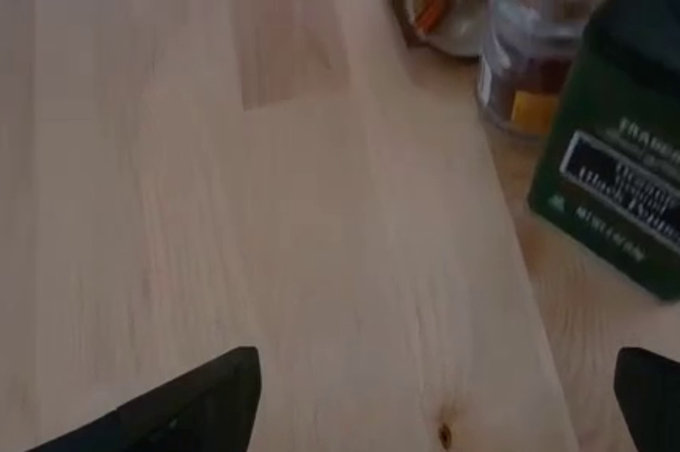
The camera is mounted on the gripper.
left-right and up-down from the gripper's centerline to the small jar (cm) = 2.6 right and 7.1 up
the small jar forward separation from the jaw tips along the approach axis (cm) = 5.2
